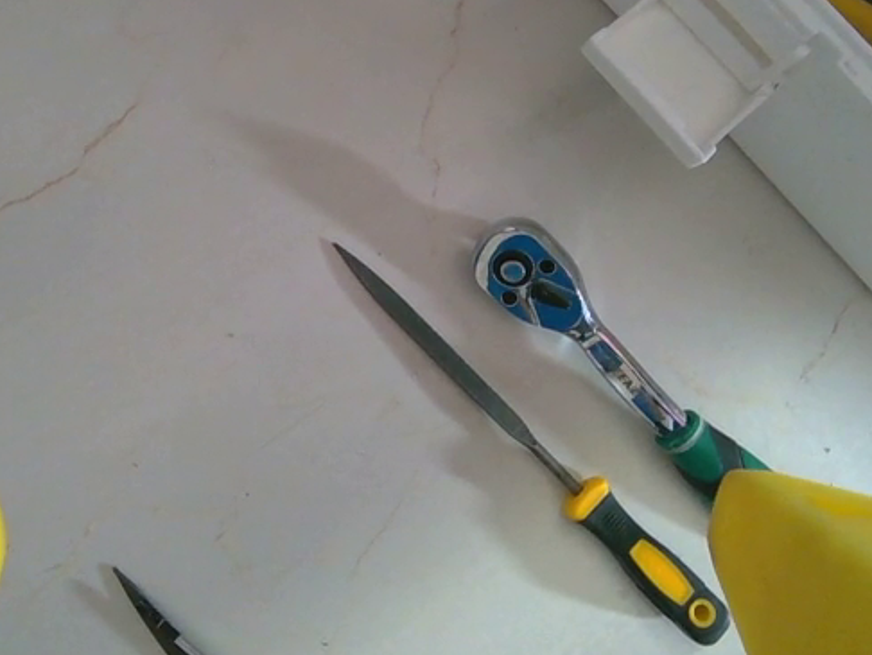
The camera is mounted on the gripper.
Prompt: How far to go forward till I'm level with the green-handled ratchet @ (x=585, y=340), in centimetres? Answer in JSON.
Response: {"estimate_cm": 12.6}

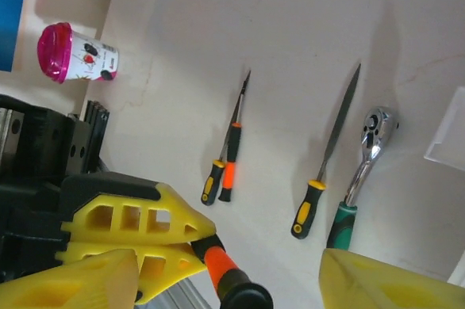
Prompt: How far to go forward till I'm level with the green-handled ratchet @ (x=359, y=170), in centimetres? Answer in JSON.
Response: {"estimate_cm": 16.5}

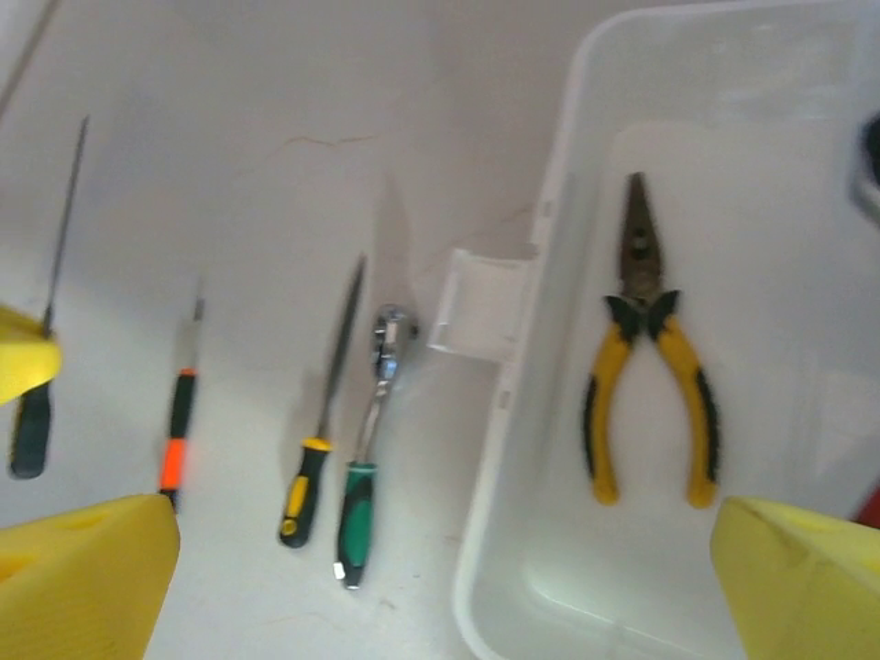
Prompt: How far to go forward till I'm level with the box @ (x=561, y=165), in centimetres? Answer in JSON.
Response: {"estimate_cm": 16.1}

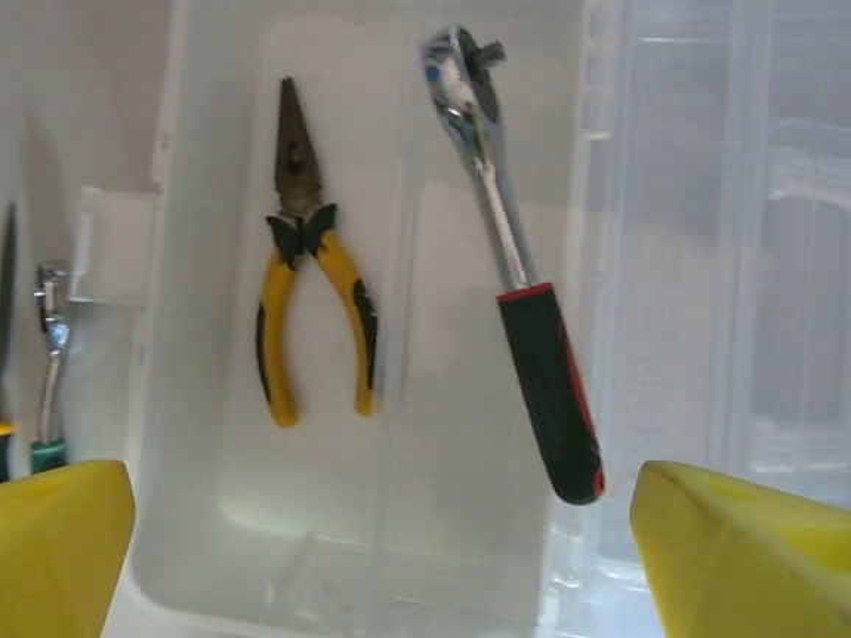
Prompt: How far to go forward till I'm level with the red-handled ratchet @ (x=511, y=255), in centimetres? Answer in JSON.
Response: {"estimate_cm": 9.2}

